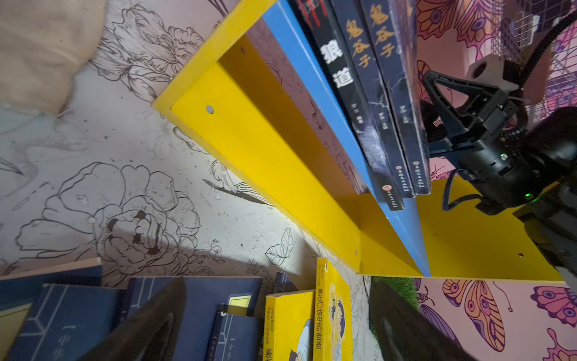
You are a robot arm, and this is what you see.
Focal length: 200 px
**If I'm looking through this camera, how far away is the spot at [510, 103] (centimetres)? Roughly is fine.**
23 centimetres

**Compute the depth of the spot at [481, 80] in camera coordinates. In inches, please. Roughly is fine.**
11 inches

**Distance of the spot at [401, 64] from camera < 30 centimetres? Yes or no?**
yes

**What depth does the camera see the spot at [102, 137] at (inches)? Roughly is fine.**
6 inches

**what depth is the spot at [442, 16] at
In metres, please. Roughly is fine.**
0.40 metres

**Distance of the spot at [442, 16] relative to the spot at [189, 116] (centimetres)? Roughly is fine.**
51 centimetres

